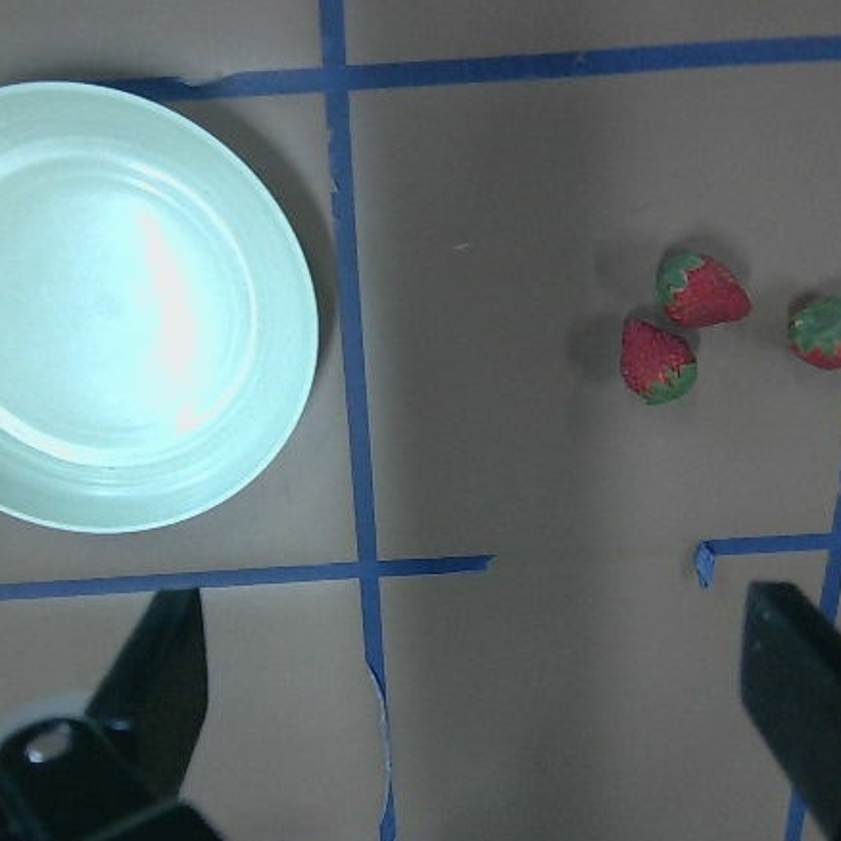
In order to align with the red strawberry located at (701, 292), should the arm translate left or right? Right.
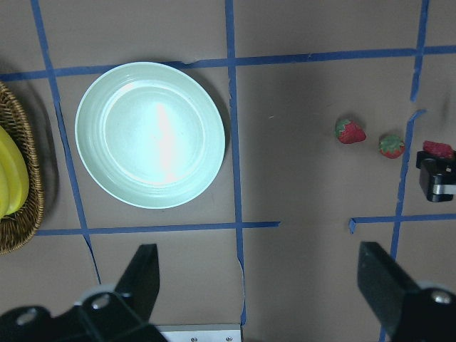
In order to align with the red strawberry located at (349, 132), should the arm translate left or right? Right.
